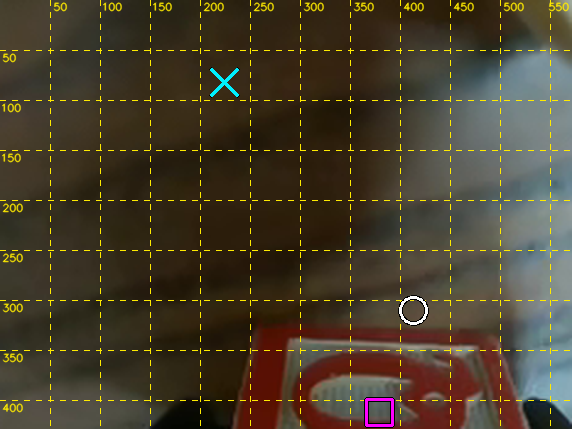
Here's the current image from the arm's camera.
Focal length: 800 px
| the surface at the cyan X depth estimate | 9.1 cm |
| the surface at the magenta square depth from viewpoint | 8.2 cm |
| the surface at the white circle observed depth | 9.9 cm |
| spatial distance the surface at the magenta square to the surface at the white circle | 2.1 cm |
